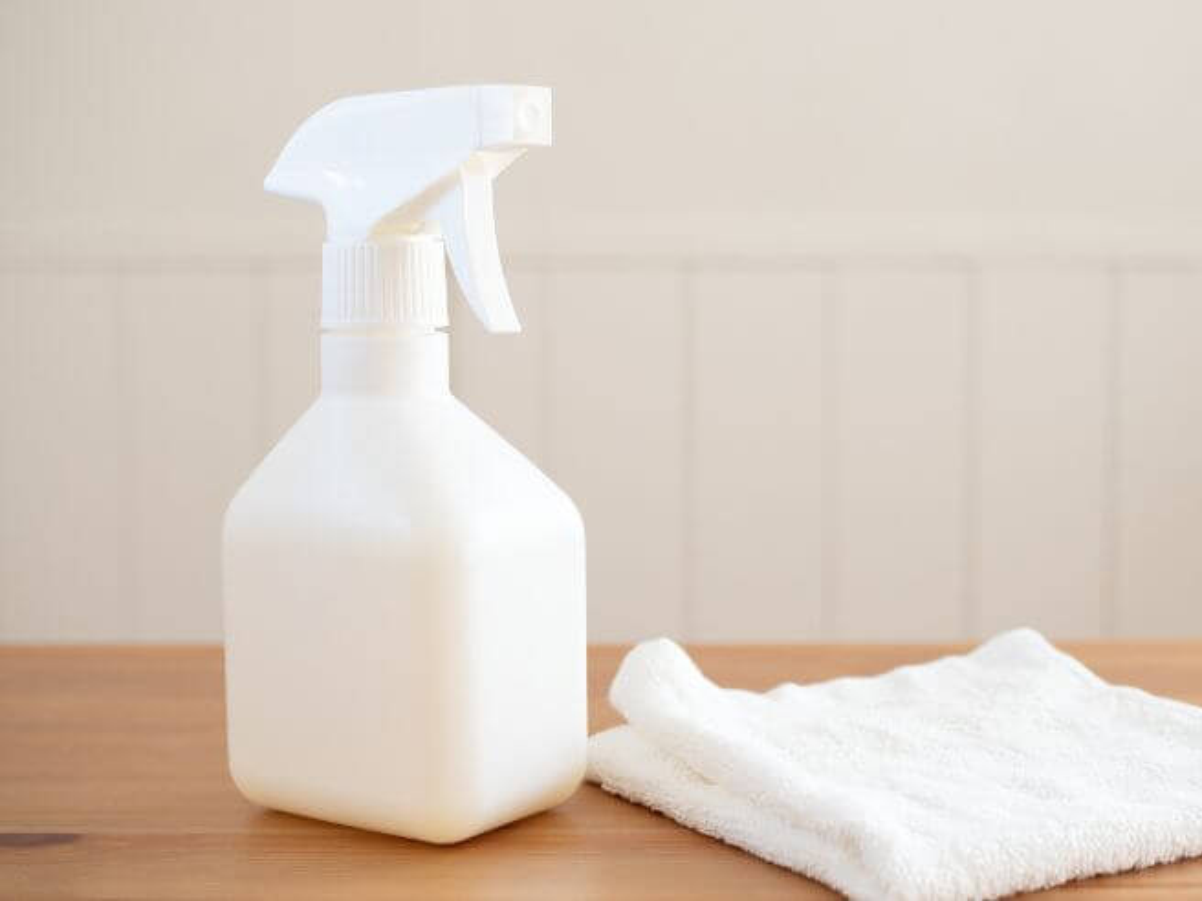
The photo places the surface at (411, 312) at a depth of 25.4 inches.
Looking through the camera, the spray nozzle at (418, 173) is about 24.6 inches away.
From the viewpoint of this photo, the white spray bottle at (405, 510) is 24.3 inches away.
The camera sees the bottle neck at (383, 361) at a depth of 25.2 inches.
The camera depth at the surface at (405, 347) is 25.2 inches.
The range from the camera to the surface at (460, 660) is 24.4 inches.
